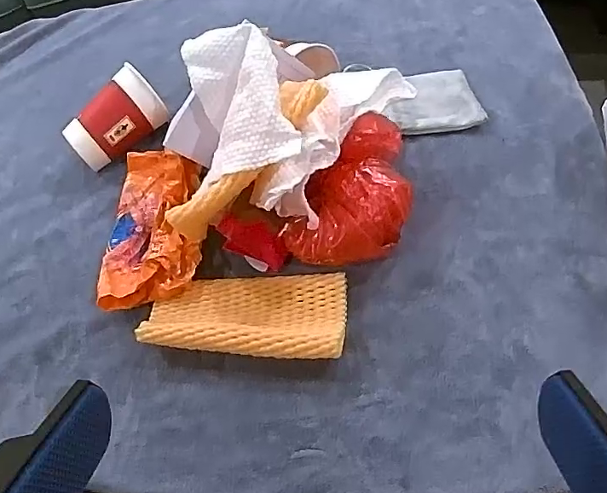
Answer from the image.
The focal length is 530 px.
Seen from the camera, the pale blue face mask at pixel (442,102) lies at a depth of 43.8 cm.
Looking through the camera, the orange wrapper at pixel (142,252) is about 38.4 cm away.
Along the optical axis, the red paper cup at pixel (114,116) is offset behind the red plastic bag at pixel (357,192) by 9.0 cm.
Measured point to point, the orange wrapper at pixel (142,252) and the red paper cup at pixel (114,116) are 13.6 cm apart.
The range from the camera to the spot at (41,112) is 54.1 cm.
